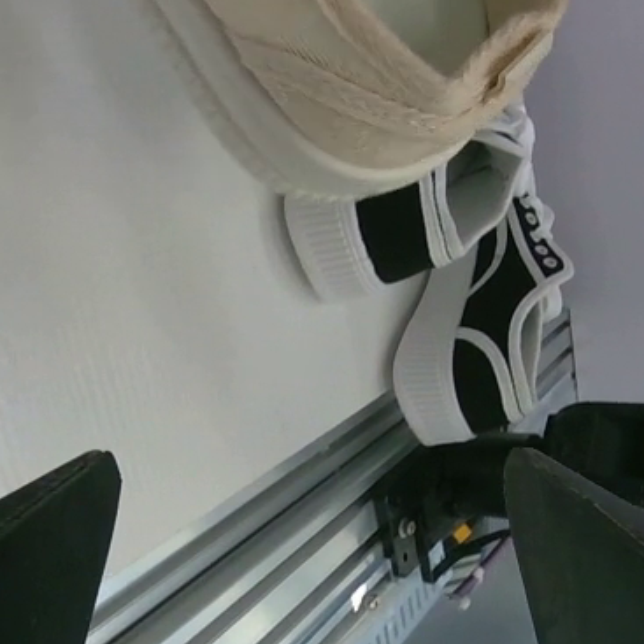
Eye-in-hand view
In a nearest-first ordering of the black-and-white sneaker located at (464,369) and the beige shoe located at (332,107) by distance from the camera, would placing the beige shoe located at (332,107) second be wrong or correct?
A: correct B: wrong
B
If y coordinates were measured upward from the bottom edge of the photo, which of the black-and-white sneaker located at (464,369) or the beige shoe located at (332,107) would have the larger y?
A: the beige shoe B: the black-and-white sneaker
A
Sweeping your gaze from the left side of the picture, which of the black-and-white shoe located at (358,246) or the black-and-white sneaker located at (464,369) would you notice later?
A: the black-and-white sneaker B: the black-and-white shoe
A
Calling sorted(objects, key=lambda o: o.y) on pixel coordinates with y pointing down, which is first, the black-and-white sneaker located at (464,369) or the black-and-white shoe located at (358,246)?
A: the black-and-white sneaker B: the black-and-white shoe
B
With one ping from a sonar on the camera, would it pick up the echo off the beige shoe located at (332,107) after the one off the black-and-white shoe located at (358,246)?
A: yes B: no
B
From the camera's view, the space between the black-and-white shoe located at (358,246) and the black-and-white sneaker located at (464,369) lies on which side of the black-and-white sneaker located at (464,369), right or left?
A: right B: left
B
